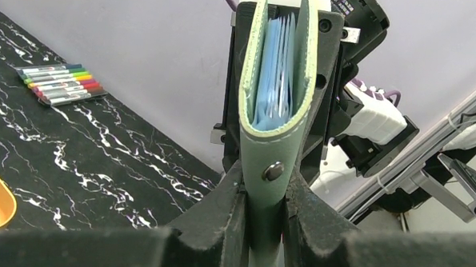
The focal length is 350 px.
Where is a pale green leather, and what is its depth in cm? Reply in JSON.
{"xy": [271, 146], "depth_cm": 8.4}
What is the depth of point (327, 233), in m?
0.074
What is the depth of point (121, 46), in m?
0.787
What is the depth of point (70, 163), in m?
0.607
